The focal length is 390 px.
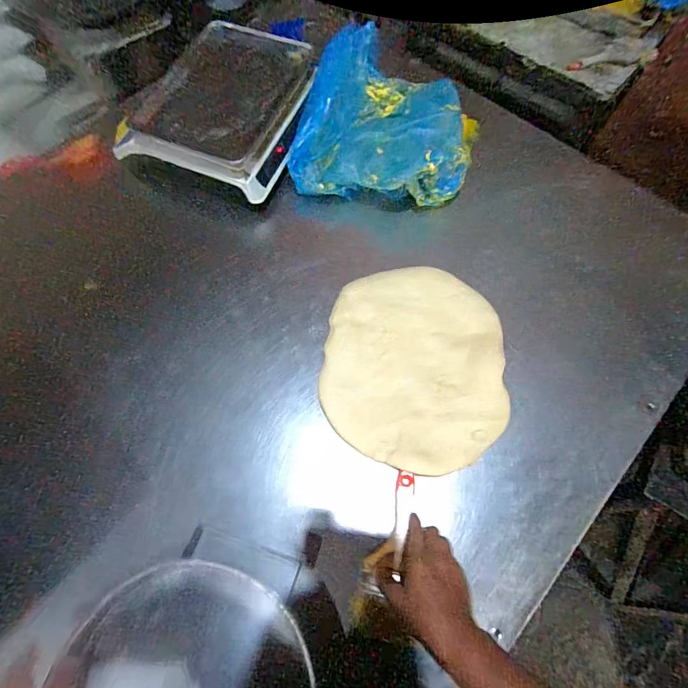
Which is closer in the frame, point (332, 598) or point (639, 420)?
point (332, 598)

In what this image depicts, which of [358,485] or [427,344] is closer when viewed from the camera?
[358,485]

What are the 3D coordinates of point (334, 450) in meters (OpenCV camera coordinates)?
(-0.014, 0.160, 0.582)

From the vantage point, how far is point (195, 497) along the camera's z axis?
1.859ft

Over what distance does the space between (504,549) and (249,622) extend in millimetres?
355

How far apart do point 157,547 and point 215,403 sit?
8.32 inches

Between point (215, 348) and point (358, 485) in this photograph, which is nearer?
point (358, 485)

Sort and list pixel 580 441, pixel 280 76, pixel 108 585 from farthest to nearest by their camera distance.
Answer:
pixel 280 76, pixel 580 441, pixel 108 585

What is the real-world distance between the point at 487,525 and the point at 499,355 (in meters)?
0.250

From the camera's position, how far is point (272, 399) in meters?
0.627

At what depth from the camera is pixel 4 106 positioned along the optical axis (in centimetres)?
183.5

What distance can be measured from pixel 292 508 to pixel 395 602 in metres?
0.179

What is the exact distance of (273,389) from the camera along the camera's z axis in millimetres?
632

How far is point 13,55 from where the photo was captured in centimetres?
172.6

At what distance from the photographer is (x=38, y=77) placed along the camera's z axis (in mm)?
1854

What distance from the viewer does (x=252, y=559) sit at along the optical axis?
539 millimetres

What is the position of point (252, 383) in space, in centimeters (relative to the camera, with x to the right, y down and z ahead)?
(-15.0, 6.5, 63.9)

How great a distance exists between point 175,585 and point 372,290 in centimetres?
51.6

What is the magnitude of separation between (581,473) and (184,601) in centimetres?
58.5

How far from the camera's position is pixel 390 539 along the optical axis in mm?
530

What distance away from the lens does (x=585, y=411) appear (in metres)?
0.609

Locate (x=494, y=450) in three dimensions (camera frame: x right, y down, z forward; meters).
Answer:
(0.226, 0.159, 0.582)

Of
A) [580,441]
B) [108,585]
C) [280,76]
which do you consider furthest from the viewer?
[280,76]
